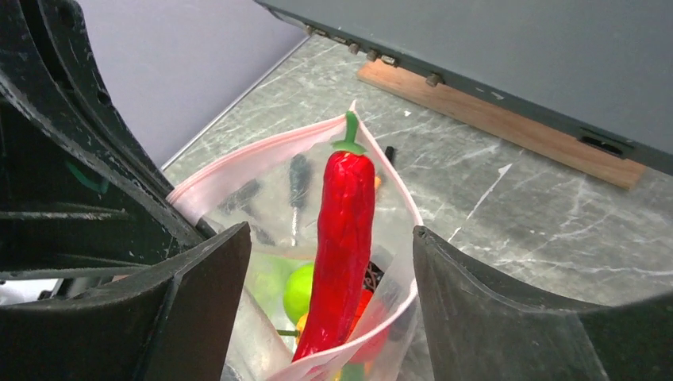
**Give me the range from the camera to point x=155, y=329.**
Approx. 3.0 inches

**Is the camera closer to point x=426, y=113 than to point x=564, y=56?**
No

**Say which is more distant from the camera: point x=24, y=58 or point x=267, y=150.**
Point x=267, y=150

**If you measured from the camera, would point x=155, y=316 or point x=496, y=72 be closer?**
Point x=155, y=316

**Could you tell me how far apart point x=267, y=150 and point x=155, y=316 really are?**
Approx. 3.7 inches

